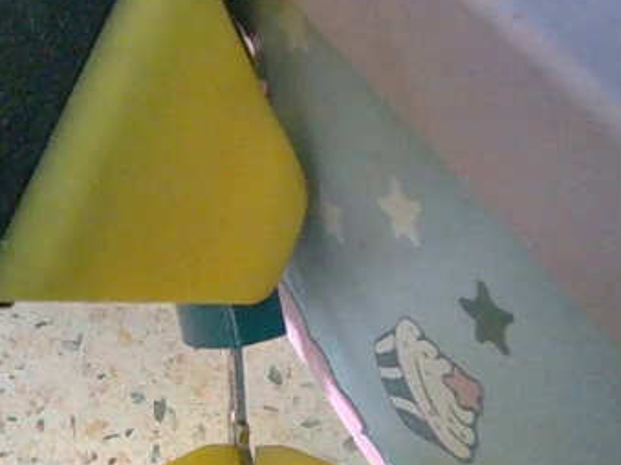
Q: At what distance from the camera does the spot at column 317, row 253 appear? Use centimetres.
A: 9.4
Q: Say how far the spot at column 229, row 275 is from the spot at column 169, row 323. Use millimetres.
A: 95
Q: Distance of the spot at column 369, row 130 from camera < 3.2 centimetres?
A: Nope
